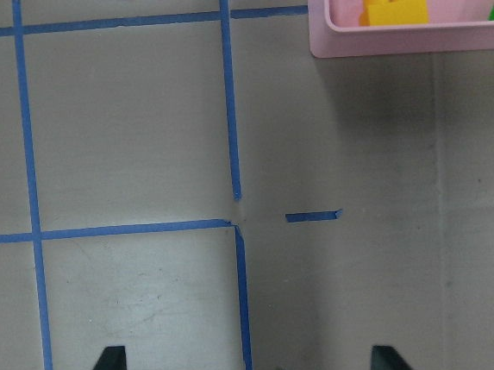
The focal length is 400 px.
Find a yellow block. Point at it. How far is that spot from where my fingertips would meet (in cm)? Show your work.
Where the fingertips would meet: pixel (251, 352), depth ≈ 16.0 cm
Yellow block: pixel (384, 15), depth ≈ 43.6 cm
Forward = object depth − fingertip depth = 43.6 − 16.0 = 27.6 cm
Right of the fingertips ≈ 16.7 cm
Down from the fingertips ≈ -26.9 cm
Straight-line distance = √(forward² + right² + down²) = √(27.6² + 16.7² + (-26.9)²) = 42.0 cm
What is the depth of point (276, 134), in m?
0.468
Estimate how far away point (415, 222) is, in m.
0.472
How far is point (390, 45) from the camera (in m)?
0.418
